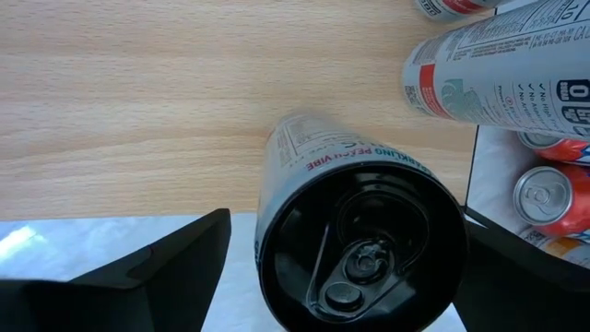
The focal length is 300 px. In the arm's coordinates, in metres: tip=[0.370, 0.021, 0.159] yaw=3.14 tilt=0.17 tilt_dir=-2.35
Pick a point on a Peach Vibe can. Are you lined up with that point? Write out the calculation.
Peach Vibe can: at (356, 235)
Where the gripper would land: (325, 221)
Offset right in the image ≈ 0.005 m
Offset up in the image ≈ 0.004 m
Image right, in the arm's axes = (cos(yaw), sin(yaw)) = (cos(3.14), sin(3.14)) = (-1.000, 0.002)
Image up, in the arm's axes = (-sin(yaw), cos(yaw)) = (-0.002, -1.000)
Move = offset right × image right + offset up × image up = 0.005 × (-1.000, 0.002) + 0.004 × (-0.002, -1.000) = (-0.005, -0.004) m
Target = tip + move = (0.370, 0.021) + (-0.005, -0.004) = (0.365, 0.017) m
Length of the move = √((-0.005)² + (-0.004)²) = 0.006 m
Lined up (within 0.02 m)? 0.006 < 0.02, so yes
